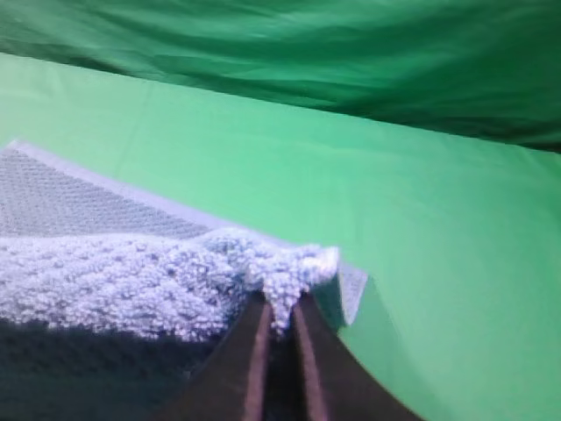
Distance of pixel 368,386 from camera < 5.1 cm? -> No
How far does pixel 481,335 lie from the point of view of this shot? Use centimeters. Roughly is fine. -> 39 cm
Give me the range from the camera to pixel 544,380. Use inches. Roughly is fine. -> 15 in
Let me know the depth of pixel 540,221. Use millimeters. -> 454 mm
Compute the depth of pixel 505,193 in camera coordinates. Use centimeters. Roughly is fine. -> 47 cm
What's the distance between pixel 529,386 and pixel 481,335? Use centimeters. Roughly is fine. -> 5 cm
